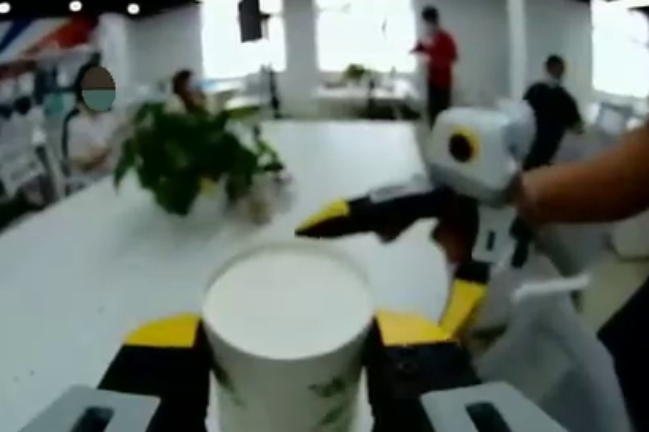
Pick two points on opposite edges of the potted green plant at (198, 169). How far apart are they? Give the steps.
Physical size ≈ 21.7 cm
Opposite edges: (194, 203), (207, 111)
Size in the image = √((207 - 194)² + (203 - 111)²) = 93 px
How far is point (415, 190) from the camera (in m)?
0.266
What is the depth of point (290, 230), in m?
0.784
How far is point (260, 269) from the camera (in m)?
0.105
